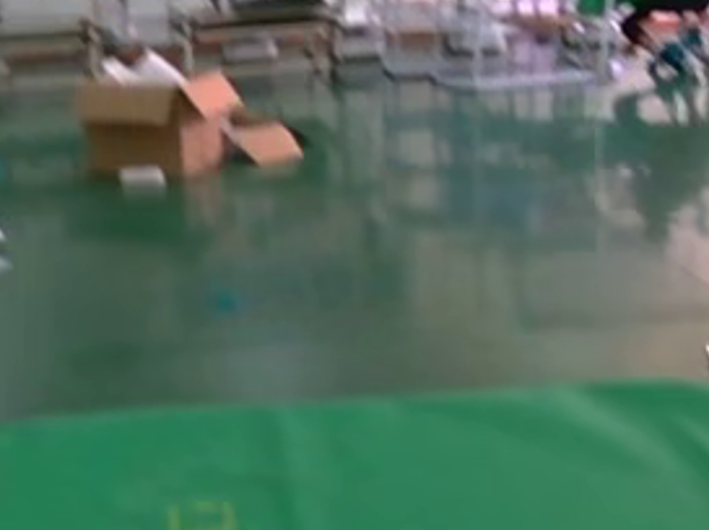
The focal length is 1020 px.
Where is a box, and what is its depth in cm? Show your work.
Position in the image: (136, 126)
Edge pixels: (85, 132), (222, 123)
Span in pixels = sqrt((222 - 85)**2 + (132 - 123)**2) = 137 px
True span ~ 59.2 cm
Depth = focal length * true span / span in pixels = 1020 * 59.2 / 137 = 440.8 cm
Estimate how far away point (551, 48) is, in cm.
662.6
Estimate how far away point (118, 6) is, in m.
7.005
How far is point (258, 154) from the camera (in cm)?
456.6
